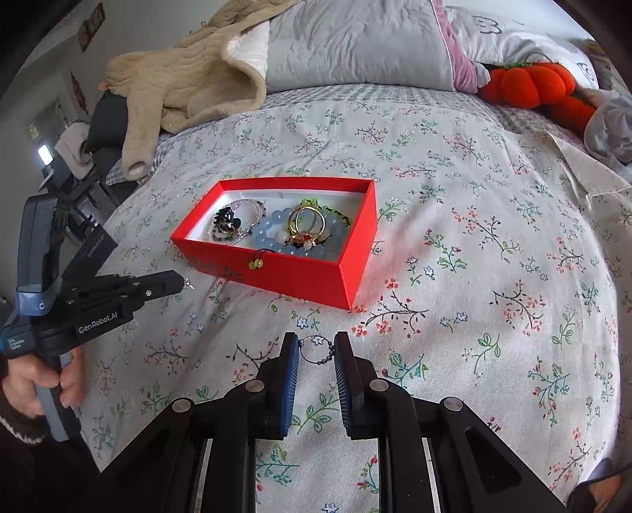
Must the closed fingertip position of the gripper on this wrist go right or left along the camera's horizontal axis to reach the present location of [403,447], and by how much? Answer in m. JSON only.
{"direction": "right", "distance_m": 0.020}

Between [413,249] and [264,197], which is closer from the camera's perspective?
[413,249]

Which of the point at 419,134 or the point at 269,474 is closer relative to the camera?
the point at 269,474

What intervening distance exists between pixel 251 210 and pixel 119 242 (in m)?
0.325

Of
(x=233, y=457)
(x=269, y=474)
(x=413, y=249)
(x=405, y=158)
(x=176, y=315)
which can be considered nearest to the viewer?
(x=233, y=457)

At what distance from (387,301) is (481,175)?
10.01 inches

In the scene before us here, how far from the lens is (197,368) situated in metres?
0.176

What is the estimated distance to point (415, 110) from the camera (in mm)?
334

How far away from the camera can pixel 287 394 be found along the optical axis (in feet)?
0.251

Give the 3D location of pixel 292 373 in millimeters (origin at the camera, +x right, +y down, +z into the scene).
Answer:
(-9, 37, 89)

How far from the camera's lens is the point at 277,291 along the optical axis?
0.203 m

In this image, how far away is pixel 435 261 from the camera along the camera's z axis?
0.190 meters

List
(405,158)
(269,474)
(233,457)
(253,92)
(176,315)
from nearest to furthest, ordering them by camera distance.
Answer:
(233,457), (269,474), (176,315), (405,158), (253,92)

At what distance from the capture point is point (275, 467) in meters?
0.119

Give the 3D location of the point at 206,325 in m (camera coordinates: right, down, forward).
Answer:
(-0.104, 0.045, 0.210)

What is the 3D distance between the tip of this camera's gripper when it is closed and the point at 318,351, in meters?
0.045

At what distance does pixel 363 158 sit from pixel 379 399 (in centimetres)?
32.9

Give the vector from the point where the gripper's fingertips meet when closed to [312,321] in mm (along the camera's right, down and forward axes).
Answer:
(-5, -3, 54)

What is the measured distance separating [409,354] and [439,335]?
0.027 meters

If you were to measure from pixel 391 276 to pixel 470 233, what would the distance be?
9.9 centimetres

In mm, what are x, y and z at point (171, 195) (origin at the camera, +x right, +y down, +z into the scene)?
(-275, -155, 382)

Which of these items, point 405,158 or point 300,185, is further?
point 405,158

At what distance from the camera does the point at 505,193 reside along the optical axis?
21.6 centimetres

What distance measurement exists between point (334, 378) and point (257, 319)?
7.8 cm

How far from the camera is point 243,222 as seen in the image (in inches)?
8.93

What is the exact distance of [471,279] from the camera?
175 millimetres

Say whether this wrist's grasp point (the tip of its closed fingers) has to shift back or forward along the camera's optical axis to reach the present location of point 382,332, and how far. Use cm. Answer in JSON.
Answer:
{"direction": "forward", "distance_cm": 4.2}
